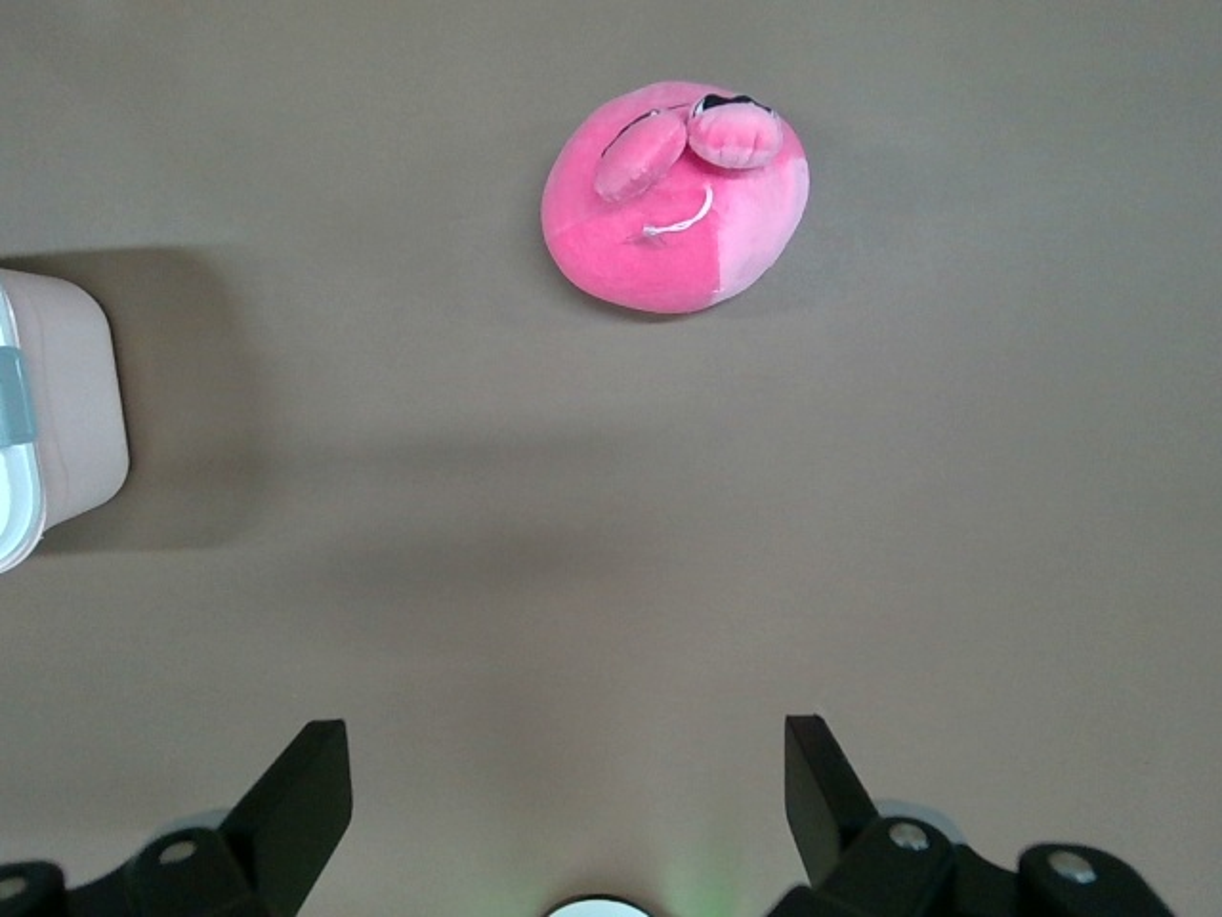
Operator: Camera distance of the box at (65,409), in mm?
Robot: 561 mm
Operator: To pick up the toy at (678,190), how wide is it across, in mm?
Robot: 169 mm
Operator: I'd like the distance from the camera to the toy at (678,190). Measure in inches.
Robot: 17.8 in
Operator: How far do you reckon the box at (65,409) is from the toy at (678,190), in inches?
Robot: 19.3 in
